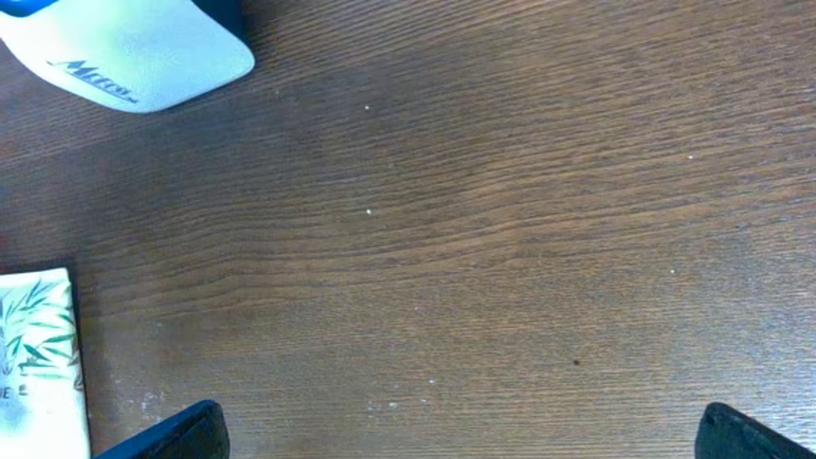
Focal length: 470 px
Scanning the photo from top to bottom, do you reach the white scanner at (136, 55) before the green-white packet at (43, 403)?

Yes

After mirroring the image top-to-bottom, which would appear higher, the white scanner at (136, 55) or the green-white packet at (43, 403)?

The green-white packet

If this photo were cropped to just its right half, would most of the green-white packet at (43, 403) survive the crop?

No

